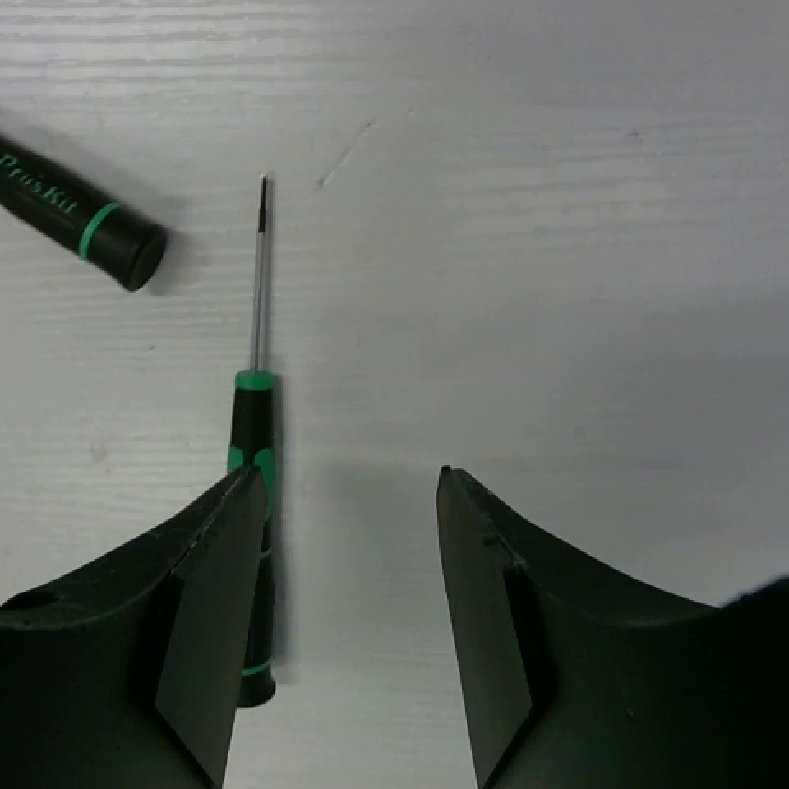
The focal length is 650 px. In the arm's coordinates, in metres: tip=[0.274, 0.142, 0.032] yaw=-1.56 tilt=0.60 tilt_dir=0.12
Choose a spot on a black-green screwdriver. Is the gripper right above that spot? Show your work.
Black-green screwdriver: at (252, 401)
Going straight down, the gripper lands at: (358, 440)
Gap right in the image: about -0.028 m
Gap up in the image: about 0.012 m
Image right, in the arm's axes = (cos(yaw), sin(yaw)) = (cos(-1.56), sin(-1.56)) = (0.011, -1.000)
Image up, in the arm's axes = (-sin(yaw), cos(yaw)) = (1.000, 0.011)
Move = gap right * image right + gap up * image up = -0.028 * (0.011, -1.000) + 0.012 * (1.000, 0.011) = (0.012, 0.028) m
Goal = tip + move = (0.274, 0.142) + (0.012, 0.028) = (0.286, 0.170) m
Length of the move = sqrt(0.012^2 + 0.028^2) = 0.030 m
Lined up (within 0.02 m)? 0.030 >= 0.02, so no
